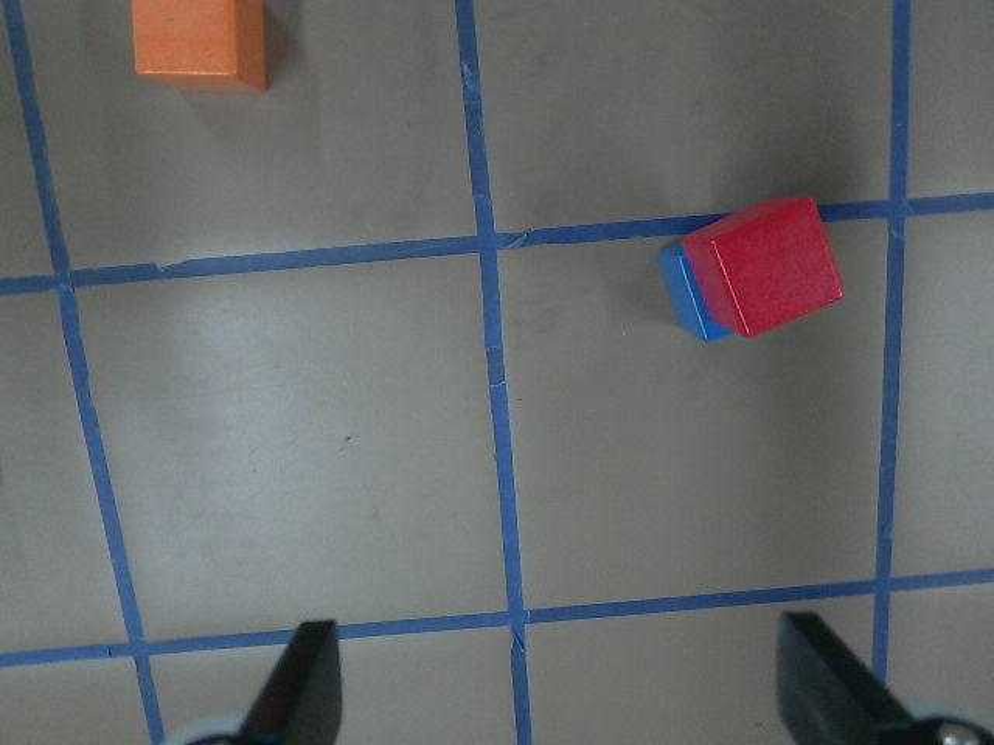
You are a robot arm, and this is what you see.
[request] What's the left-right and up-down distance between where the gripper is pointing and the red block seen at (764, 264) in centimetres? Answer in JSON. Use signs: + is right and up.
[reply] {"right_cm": 10.7, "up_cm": 8.7}
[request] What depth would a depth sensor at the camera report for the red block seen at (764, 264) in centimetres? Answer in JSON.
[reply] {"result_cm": 32.7}
